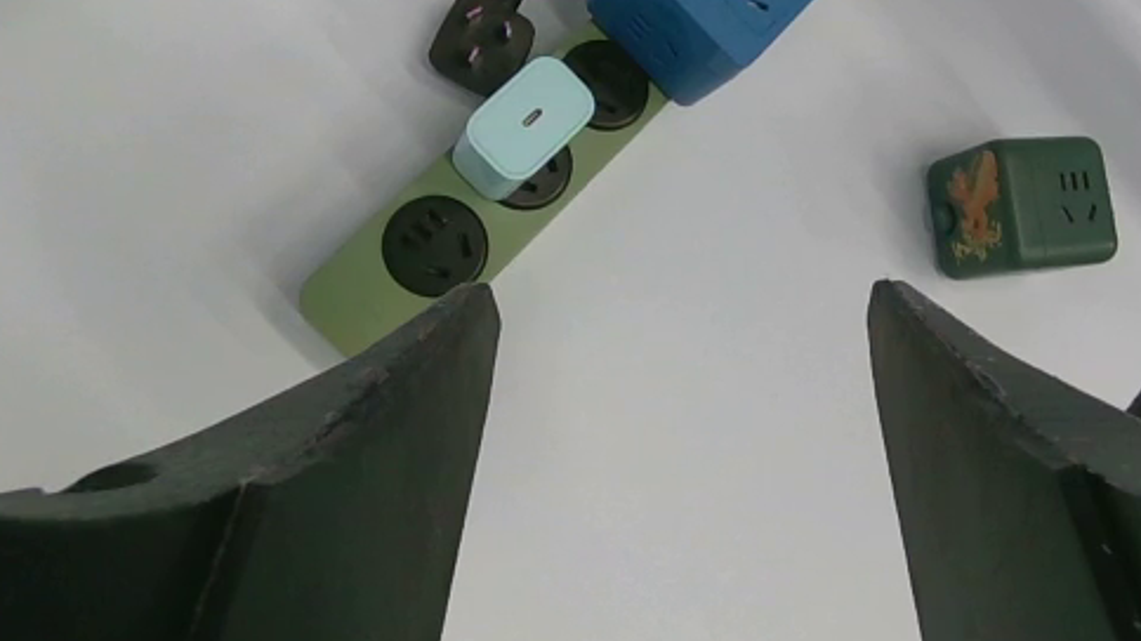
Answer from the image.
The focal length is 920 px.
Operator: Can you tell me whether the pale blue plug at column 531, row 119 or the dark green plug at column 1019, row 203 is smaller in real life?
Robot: the pale blue plug
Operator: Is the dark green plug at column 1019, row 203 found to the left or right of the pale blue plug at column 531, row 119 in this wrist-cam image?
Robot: right
